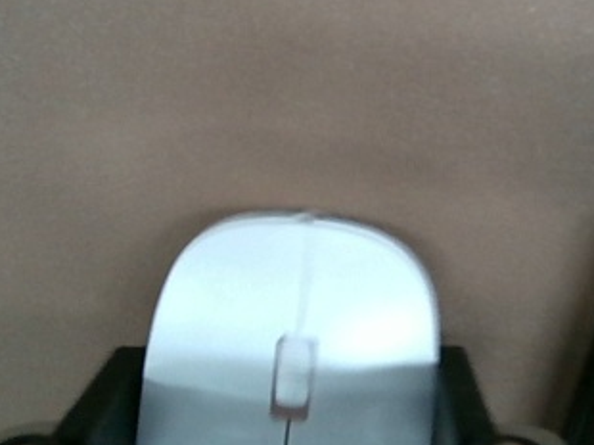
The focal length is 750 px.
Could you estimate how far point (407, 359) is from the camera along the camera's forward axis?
13.7cm

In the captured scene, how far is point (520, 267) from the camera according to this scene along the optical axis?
144 mm

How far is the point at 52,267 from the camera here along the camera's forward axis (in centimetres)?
14.9

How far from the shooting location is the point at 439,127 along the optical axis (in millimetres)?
137

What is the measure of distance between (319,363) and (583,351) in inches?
2.15

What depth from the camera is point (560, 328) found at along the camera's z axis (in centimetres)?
14.7

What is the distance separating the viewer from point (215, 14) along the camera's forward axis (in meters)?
0.133

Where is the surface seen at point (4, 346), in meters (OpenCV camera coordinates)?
(-0.058, 0.024, 0.154)

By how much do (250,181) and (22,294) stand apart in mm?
51

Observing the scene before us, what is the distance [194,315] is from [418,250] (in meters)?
0.044

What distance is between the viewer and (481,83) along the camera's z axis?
13.4 centimetres

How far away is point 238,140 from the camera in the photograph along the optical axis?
140mm

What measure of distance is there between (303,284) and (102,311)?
0.043 metres

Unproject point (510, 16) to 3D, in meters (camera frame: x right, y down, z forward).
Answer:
(0.039, -0.038, 0.131)

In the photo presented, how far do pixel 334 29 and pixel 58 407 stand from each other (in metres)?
0.094

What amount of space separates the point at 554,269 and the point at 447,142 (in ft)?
0.108

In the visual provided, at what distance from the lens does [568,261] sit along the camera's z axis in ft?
0.470

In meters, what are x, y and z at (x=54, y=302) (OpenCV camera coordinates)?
(-0.047, 0.015, 0.151)
